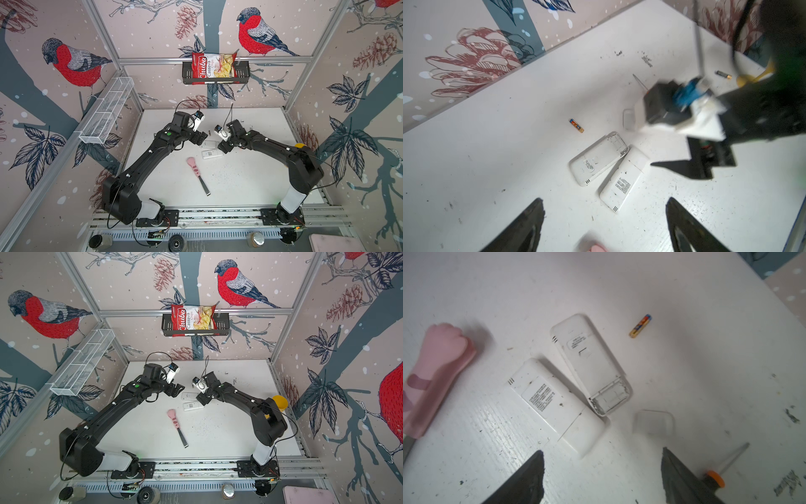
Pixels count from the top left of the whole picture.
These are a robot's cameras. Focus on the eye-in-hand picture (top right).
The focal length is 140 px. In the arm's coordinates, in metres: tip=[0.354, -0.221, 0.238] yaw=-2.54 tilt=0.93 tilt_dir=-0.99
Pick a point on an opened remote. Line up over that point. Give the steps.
Opened remote: at (597, 159)
Spot straight below the gripper: (598, 200)
Offset right in the picture ≈ -0.005 m
Offset up in the picture ≈ 0.076 m
Picture right, in the arm's axes = (cos(yaw), sin(yaw)) = (cos(-2.54), sin(-2.54)) = (-0.824, -0.566)
Picture up, in the arm's axes = (-sin(yaw), cos(yaw)) = (0.566, -0.824)
Move = offset right × picture right + offset up × picture up = -0.005 × (-0.824, -0.566) + 0.076 × (0.566, -0.824) = (0.047, -0.060) m
Goal = tip + move = (0.354, -0.221) + (0.047, -0.060) = (0.401, -0.281) m
Length of the move = √(0.047² + (-0.060)²) = 0.076 m
Lined up before moving (within 0.02 m)? 0.076 ≥ 0.02, so no
